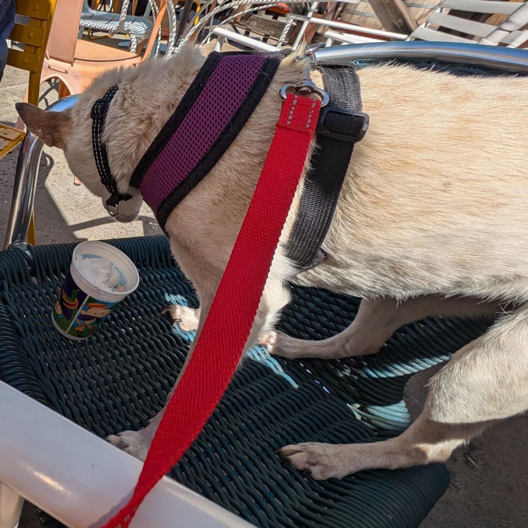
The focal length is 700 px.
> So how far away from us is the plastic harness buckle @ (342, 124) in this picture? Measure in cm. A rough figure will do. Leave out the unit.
54
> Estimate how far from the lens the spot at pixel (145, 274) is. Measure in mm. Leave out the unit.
778
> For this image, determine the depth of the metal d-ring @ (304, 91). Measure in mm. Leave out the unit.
536
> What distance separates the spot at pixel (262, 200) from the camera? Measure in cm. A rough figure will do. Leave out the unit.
46
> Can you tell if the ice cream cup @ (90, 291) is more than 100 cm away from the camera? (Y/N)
N
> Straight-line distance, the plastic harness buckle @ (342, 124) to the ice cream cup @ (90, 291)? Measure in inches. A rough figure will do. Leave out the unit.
10
